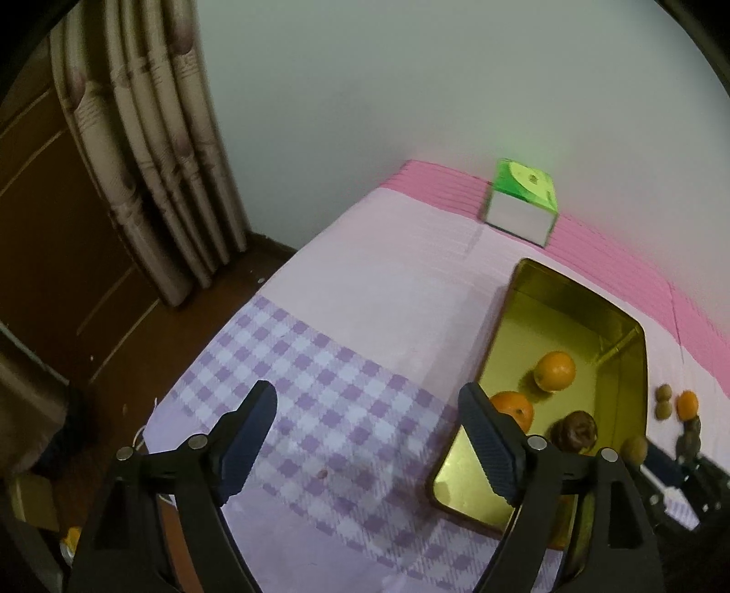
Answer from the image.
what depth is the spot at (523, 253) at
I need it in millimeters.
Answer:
317 mm
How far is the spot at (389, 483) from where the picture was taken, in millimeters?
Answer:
173 mm
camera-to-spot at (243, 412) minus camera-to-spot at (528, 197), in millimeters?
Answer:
-207 mm
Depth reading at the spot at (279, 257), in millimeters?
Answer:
1040 mm
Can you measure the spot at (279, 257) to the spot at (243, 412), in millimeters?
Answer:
1026 mm
